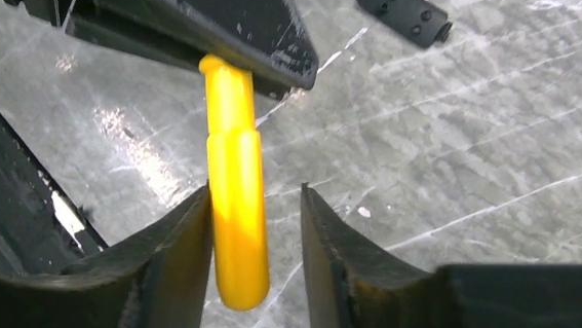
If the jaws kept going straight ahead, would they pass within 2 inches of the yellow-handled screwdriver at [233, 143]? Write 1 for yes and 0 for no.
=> 1
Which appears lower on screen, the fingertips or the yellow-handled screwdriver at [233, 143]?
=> the fingertips
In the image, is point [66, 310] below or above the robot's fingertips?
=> below
